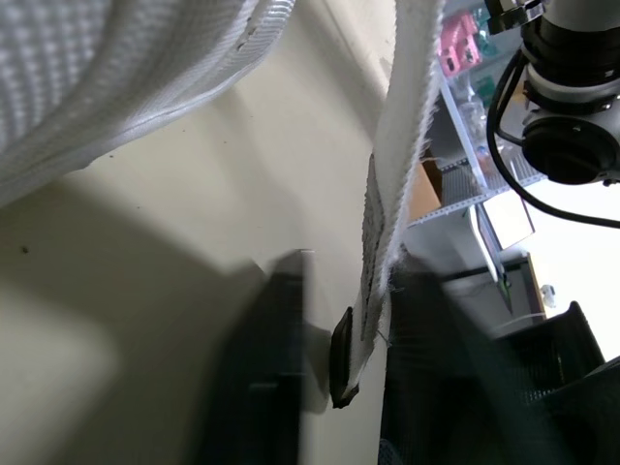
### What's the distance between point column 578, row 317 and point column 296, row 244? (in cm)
Around 38.8 cm, point to point.

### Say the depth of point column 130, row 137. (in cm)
Estimated at 7.7 cm.

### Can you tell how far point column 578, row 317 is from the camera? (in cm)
Its depth is about 38.0 cm.

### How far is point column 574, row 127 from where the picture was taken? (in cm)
24.2 cm or so.

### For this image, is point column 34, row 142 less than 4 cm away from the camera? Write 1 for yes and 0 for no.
0

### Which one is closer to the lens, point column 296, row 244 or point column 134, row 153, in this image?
Point column 134, row 153 is closer to the camera.

